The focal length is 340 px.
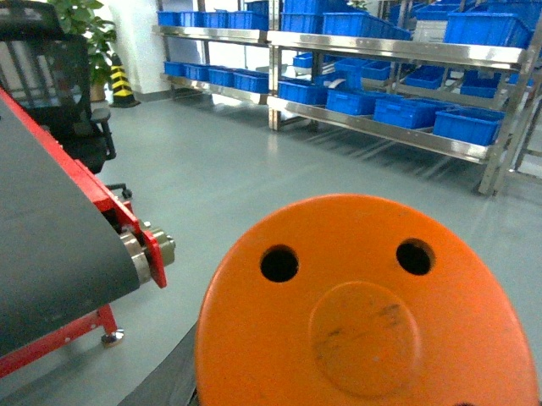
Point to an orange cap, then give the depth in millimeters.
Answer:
(368, 309), 76 millimeters

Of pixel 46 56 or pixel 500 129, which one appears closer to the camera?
pixel 46 56

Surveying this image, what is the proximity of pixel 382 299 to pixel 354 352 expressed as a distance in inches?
0.53

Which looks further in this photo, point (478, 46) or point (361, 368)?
point (478, 46)

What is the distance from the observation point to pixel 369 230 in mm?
85

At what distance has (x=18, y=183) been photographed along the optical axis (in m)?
0.622

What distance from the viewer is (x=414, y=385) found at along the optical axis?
6.7 centimetres

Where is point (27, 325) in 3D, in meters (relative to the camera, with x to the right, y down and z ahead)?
(-0.298, 0.137, 0.405)

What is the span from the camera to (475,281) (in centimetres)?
7.7

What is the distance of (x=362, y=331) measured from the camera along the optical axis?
73 millimetres

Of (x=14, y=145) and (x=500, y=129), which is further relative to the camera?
(x=500, y=129)

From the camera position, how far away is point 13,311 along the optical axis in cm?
39.7

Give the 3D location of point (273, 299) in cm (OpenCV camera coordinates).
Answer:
(-0.1, 2.0, 7.9)

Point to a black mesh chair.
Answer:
[51,85]

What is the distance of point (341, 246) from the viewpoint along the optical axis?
0.084 meters

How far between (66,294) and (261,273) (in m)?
0.444

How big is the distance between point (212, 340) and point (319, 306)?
0.97 inches

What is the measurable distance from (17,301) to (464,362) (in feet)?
1.589

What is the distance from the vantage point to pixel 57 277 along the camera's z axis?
1.414 ft
